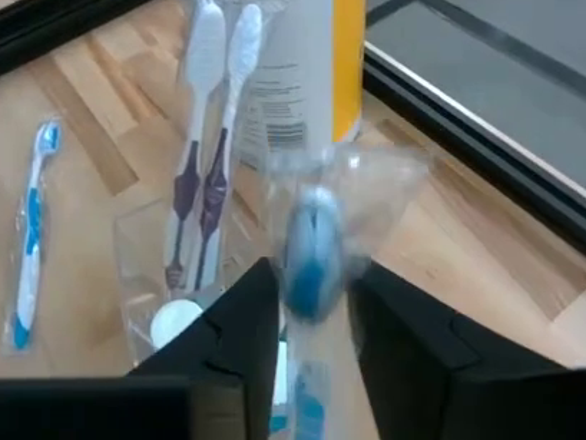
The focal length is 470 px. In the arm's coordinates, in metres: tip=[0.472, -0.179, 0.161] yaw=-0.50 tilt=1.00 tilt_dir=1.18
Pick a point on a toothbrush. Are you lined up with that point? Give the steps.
Toothbrush: at (47, 132)
Going straight down, the gripper lands at: (347, 423)
Error right in the image ≈ -0.222 m
Error up in the image ≈ 0.216 m
Image right, in the arm's axes = (cos(yaw), sin(yaw)) = (cos(-0.50), sin(-0.50)) = (0.878, -0.479)
Image up, in the arm's axes = (-sin(yaw), cos(yaw)) = (0.479, 0.878)
Move = error right · image right + error up · image up = -0.222 · (0.878, -0.479) + 0.216 · (0.479, 0.878) = (-0.091, 0.296) m
Goal = tip + move = (0.472, -0.179) + (-0.091, 0.296) = (0.381, 0.117) m
Length of the move = √((-0.091)² + 0.296²) = 0.310 m
Lined up (within 0.02 m)? 0.310 ≥ 0.02, so no
